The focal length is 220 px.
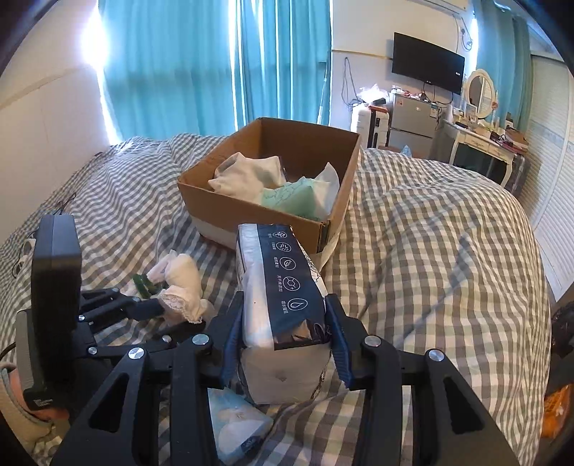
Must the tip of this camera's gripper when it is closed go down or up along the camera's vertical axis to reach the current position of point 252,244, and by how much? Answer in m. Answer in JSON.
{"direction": "up", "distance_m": 0.034}

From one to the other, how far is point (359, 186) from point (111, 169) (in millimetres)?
567

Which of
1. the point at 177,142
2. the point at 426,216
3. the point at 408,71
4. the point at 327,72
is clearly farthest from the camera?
the point at 327,72

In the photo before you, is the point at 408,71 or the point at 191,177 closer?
the point at 191,177

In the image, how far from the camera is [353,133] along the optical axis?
0.312m

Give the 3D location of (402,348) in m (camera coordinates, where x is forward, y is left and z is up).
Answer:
(0.140, -0.090, -0.084)

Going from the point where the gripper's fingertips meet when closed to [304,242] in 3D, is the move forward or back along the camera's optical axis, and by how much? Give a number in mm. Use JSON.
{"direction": "forward", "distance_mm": 78}

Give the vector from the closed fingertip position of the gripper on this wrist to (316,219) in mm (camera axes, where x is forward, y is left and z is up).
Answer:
(111, -32, 60)

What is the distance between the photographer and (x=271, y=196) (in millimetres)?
268

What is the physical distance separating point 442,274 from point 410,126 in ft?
5.792

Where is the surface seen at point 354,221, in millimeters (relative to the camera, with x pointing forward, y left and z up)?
(336, -108, 30)

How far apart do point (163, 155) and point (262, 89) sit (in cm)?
191.3

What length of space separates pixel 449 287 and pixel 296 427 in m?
0.187

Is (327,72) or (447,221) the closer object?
(447,221)

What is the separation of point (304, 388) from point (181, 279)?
6.98 inches

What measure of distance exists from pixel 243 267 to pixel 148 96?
56.33 inches

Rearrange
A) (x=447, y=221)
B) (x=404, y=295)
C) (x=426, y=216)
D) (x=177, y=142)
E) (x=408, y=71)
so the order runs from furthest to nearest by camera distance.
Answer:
(x=408, y=71), (x=177, y=142), (x=426, y=216), (x=447, y=221), (x=404, y=295)

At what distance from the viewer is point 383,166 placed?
44.1cm

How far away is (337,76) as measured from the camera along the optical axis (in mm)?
1605

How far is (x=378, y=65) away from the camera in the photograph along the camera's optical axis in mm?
1388

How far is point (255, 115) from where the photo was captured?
6.829 ft

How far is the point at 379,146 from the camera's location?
158.7 centimetres

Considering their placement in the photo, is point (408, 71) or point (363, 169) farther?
point (408, 71)

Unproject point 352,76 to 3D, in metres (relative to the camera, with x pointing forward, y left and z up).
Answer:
(1.549, -0.608, 1.508)

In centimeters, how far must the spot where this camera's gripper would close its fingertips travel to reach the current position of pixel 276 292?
2.0

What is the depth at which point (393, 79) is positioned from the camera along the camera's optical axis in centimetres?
143.2

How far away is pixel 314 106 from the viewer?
1.922 meters
